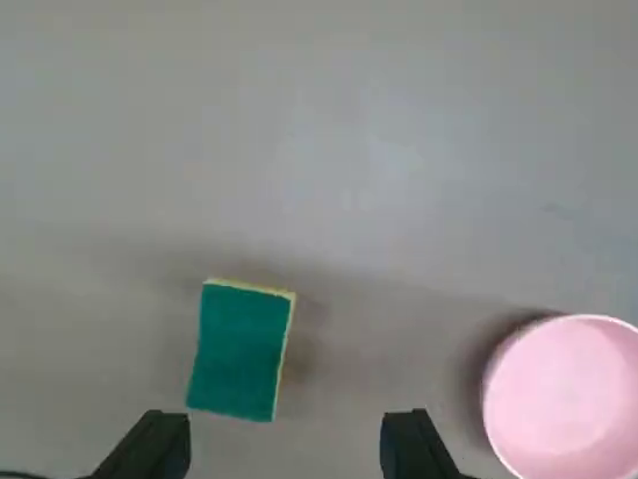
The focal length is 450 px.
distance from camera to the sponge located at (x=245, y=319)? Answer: 34.1 centimetres.
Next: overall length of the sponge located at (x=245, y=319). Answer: 10.3 centimetres.
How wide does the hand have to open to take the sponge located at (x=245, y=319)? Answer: 6.5 centimetres.
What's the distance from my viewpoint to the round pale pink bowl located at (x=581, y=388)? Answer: 35.4 centimetres.
